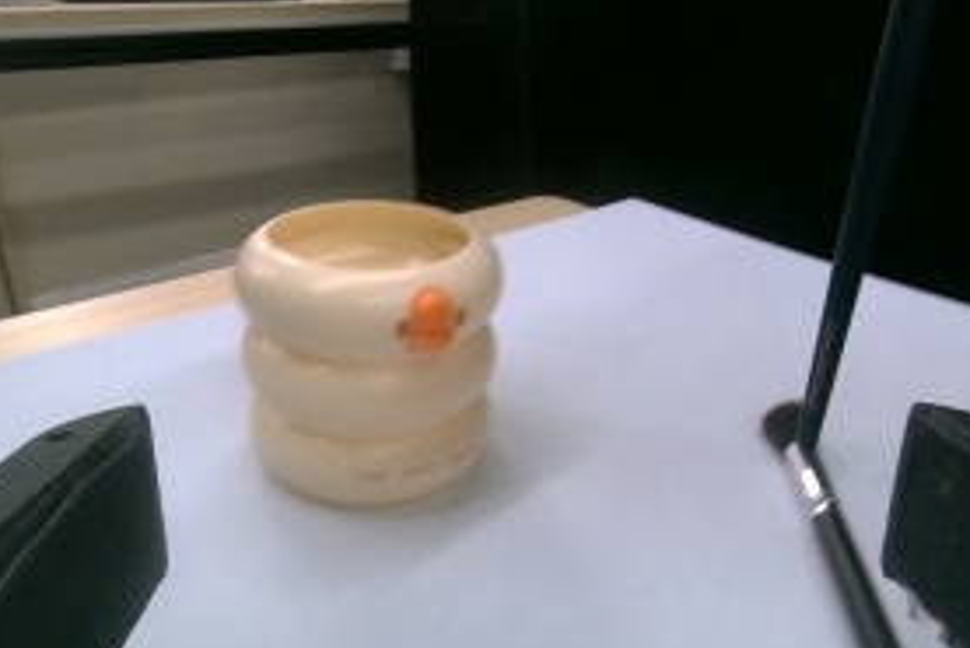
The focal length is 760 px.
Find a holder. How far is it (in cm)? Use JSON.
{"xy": [369, 345], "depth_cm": 25.8}
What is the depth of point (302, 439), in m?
0.288
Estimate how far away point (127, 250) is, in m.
1.556
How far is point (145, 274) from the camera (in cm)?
159.7
